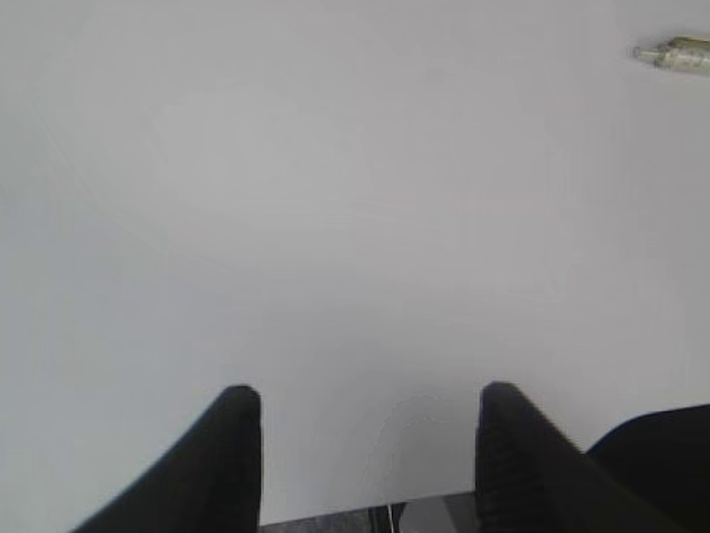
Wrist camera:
1. Along the gripper's pointing direction, would the pen lie beyond a 16in advance? (yes/no)
No.
2. How much up or down, in tool terms, separates the jaws' aim from the pen?
1.3in up.
3. How far laterally do the gripper fingers have to travel to be aligned with the pen?
6.1in right.
